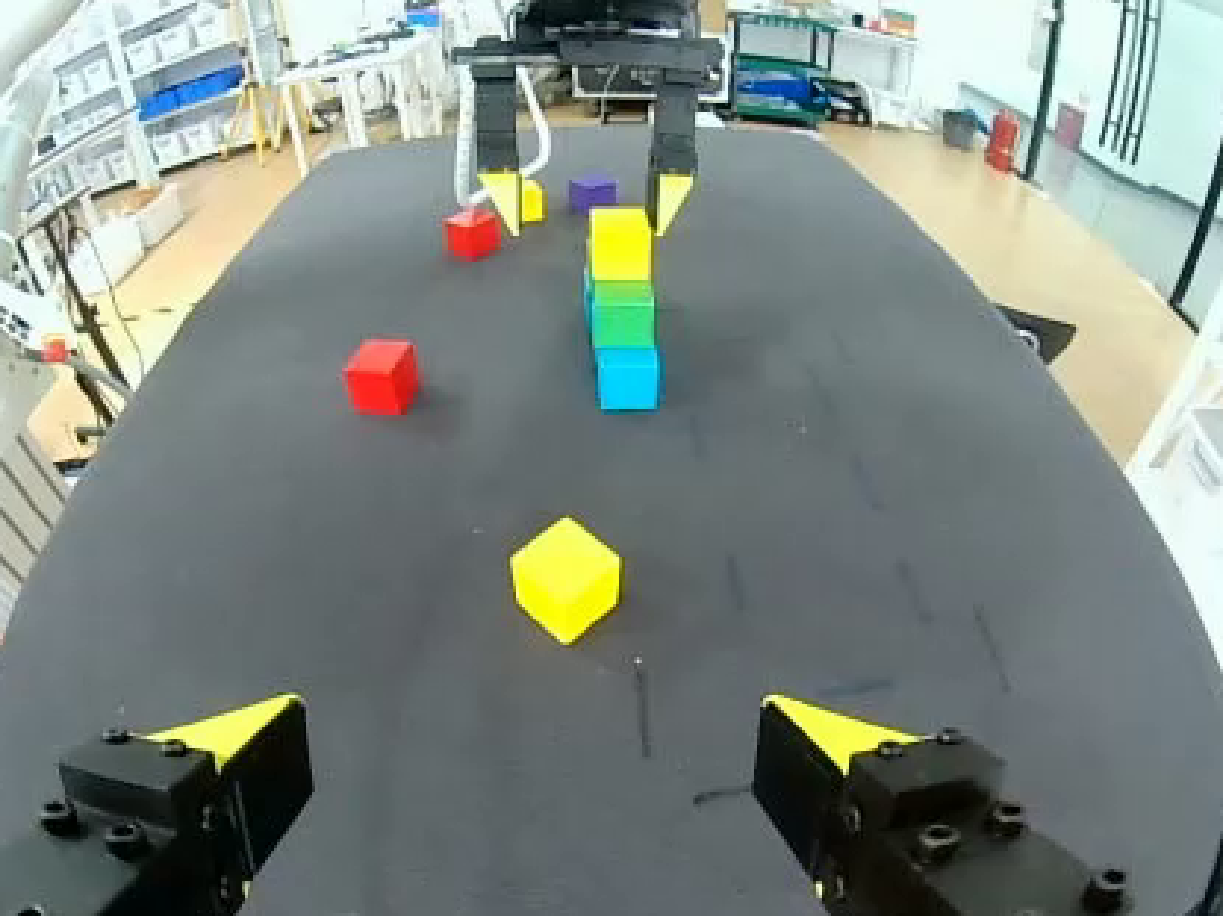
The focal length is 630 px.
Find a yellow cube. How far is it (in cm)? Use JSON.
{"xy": [567, 575], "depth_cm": 22.4}
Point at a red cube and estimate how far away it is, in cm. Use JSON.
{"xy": [381, 375], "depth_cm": 32.0}
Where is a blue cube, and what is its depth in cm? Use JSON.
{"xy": [626, 369], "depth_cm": 31.5}
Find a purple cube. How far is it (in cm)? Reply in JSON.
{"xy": [590, 192], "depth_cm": 49.5}
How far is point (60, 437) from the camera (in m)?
1.552
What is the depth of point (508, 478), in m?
0.302
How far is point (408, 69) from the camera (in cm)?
210.9
